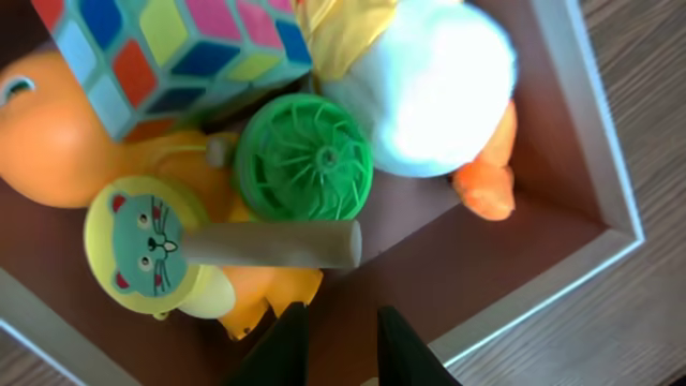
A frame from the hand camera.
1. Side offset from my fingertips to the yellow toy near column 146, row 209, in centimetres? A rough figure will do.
left: 7
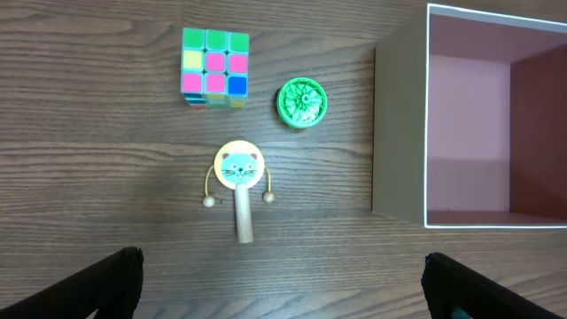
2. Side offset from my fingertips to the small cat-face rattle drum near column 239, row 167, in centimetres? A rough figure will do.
left: 5
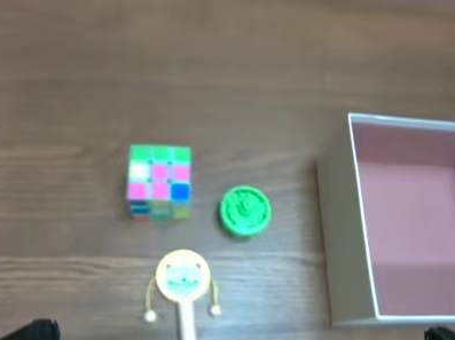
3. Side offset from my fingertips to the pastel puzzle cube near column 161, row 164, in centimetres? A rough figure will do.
left: 8
